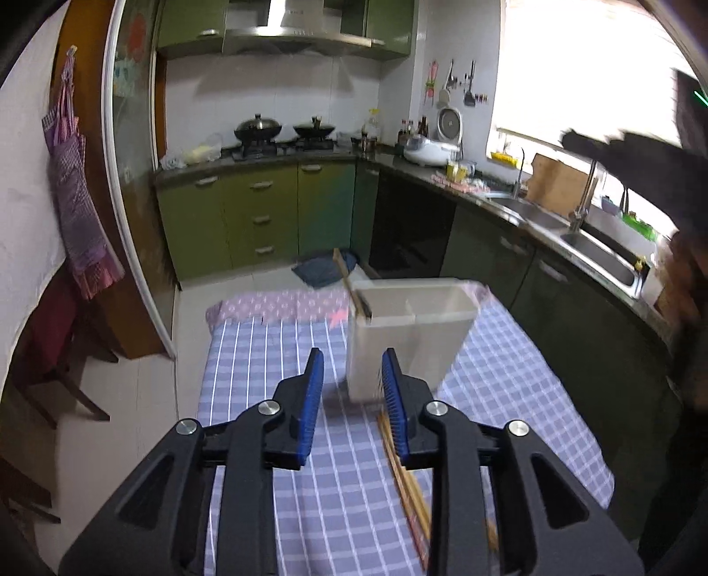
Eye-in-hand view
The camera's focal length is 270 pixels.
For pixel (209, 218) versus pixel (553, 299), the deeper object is pixel (209, 218).
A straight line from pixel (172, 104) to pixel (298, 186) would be 4 feet long.
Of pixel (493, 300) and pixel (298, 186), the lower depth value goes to pixel (493, 300).
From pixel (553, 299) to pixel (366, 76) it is 7 feet.
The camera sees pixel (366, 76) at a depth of 6 feet.
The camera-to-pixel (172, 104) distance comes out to 4 feet.
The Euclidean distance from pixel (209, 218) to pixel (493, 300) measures 5 feet.
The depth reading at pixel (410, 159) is 5 feet.
